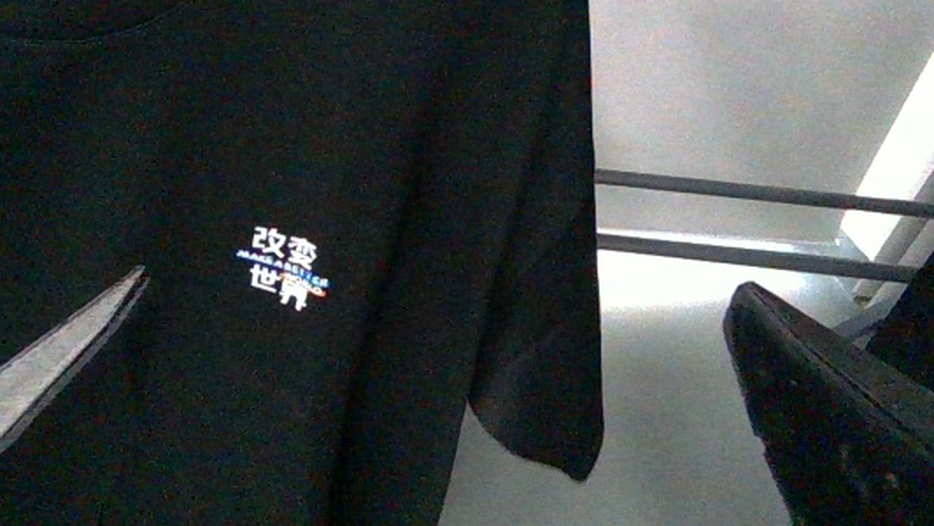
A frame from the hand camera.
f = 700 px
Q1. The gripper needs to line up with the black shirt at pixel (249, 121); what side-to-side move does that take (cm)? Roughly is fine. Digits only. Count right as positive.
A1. -6

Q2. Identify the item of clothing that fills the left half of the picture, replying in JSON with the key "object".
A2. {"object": "black shirt"}

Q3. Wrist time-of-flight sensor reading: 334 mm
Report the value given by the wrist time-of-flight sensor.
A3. 334 mm

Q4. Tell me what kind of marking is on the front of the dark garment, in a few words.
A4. Small Chinese and English lettering

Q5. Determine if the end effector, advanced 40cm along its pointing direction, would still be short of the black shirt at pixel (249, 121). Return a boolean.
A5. False

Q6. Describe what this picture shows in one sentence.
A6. A black shirt with a small printed slogan on it hangs in front of a pale grey background with horizontal metal bars, with gripper fingers reaching in from both sides.

